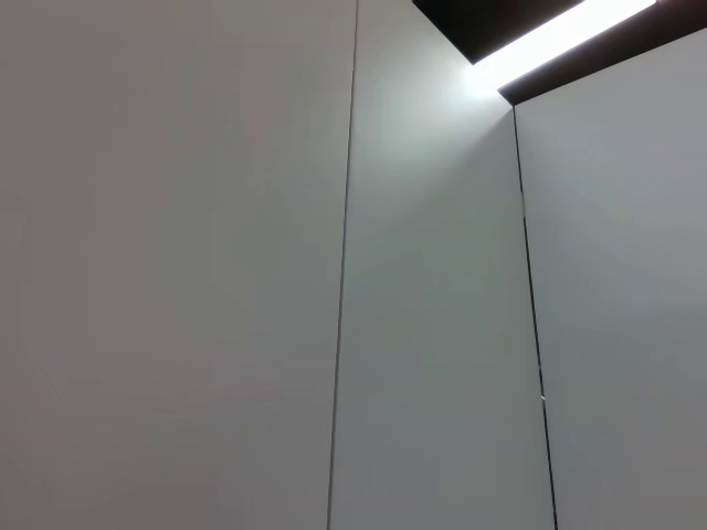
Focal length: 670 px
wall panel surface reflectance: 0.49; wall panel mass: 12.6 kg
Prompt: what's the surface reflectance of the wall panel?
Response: the wall panel's surface reflectance is 0.49.

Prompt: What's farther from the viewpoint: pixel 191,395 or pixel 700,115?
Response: pixel 700,115

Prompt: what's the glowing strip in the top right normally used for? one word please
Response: lighting

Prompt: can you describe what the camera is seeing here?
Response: the view is mostly plain, pale grey panels with thin seams running up between them. at the top right there's a bright white strip of light set against a dark area. nothing else stands out in the scene.

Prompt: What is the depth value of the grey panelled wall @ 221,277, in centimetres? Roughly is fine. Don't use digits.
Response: fifty-three centimetres

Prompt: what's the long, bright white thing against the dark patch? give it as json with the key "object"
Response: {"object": "strip light"}

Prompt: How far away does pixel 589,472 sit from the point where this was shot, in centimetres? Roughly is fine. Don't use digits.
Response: ninety centimetres

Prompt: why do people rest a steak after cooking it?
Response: so it keeps its juices

